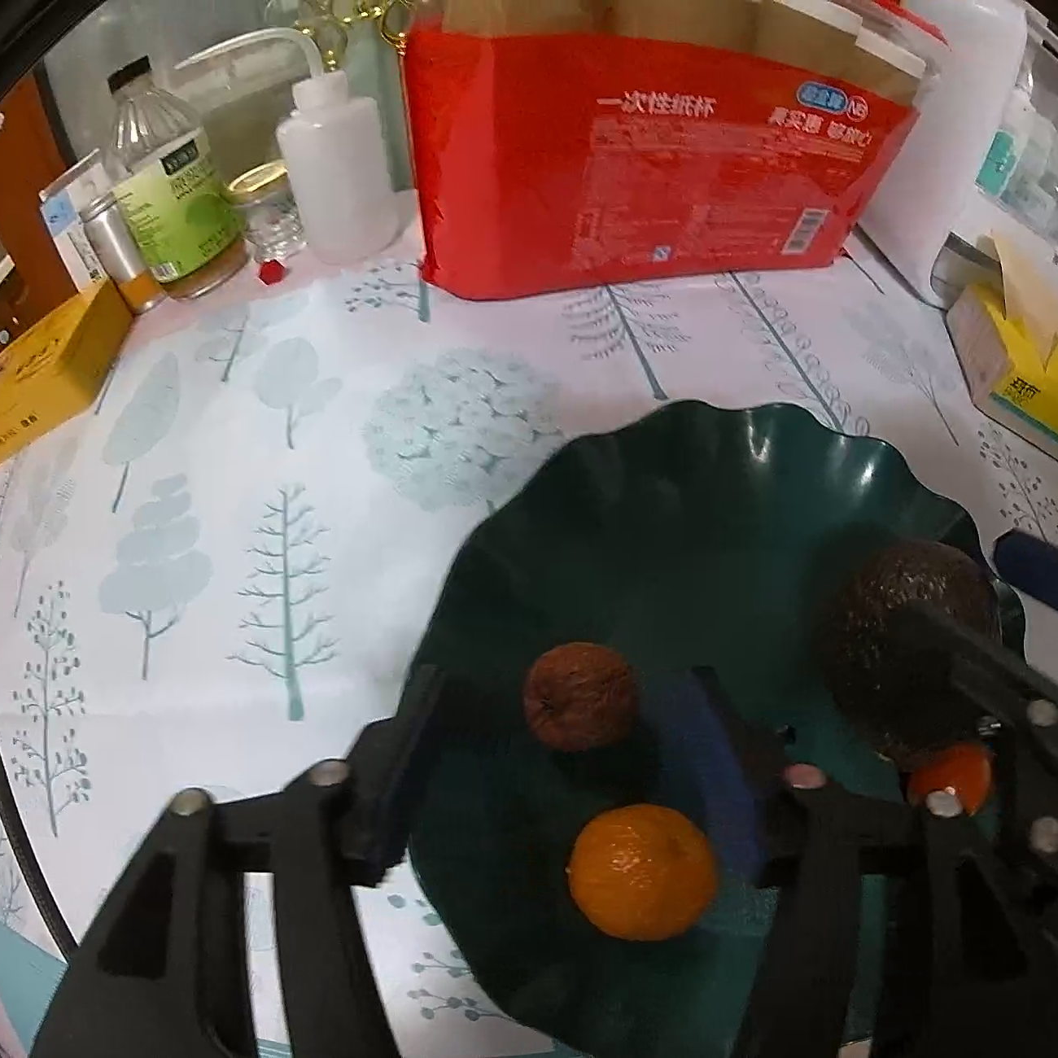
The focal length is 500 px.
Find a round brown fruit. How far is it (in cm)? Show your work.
Position in the image: (579, 692)
Opposite edges: (524, 704), (637, 687)
Size in pixels = √((637 - 524)² + (704 - 687)²) = 114 px
Actual size ≈ 3.1 cm
Depth = focal length · actual size / size in pixels = 500 · 3.1 / 114 = 13.6 cm
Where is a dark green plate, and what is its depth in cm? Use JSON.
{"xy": [696, 534], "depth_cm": 17.3}
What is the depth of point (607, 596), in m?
0.163
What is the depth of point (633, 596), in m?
0.165
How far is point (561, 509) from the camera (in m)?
0.161
